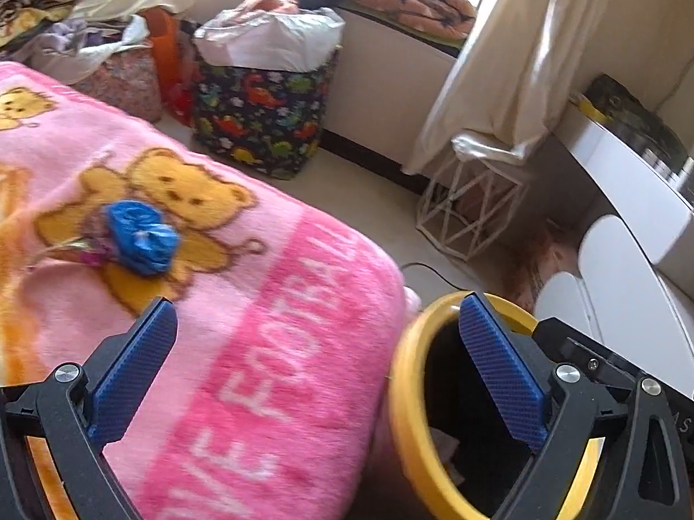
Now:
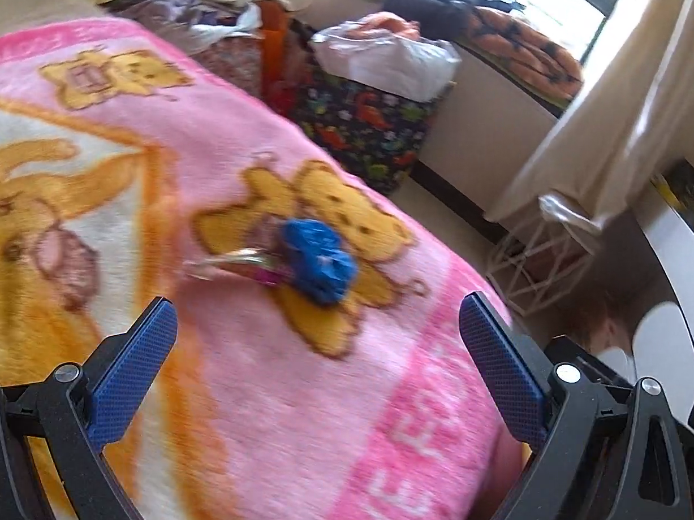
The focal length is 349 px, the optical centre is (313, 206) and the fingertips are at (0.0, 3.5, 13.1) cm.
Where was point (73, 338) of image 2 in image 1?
out of view
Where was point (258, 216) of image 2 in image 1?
[90, 209]
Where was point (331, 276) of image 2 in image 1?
[145, 248]
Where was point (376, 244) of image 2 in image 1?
[208, 212]
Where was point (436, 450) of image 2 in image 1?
[276, 409]
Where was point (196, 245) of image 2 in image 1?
[37, 243]
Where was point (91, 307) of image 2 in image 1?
out of view
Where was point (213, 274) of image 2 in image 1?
[49, 264]
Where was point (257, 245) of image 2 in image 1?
[87, 233]
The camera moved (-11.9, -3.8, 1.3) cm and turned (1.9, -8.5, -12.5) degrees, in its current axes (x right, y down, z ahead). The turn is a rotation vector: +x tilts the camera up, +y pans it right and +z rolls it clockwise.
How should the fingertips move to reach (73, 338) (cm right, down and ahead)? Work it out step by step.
Match in image 1: out of view, so can't triangulate
Depth by eye ≈ 15.7 cm
Right of the camera ≈ -14.0 cm
Down from the camera ≈ 7.7 cm
Offset = (right, down, depth) - fingertips = (-14.0, 7.7, 15.7) - (0.0, 3.5, 13.1) = (-14.0, 4.2, 2.6) cm
Between the fingers? no
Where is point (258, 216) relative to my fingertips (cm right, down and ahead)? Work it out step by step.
Match in image 1: (90, 209)
Lens distortion: too large to triangulate
Depth by eye ≈ 30.3 cm
Right of the camera = (x - centre x) * depth / focal length = (258 - 313) * 30.3 / 349 = -4.8 cm
Down from the camera = (y - centre y) * depth / focal length = (216 - 206) * 30.3 / 349 = 0.9 cm
Offset = (right, down, depth) - fingertips = (-4.8, 0.9, 30.3) - (0.0, 3.5, 13.1) = (-4.8, -2.6, 17.2) cm
Between the fingers? no
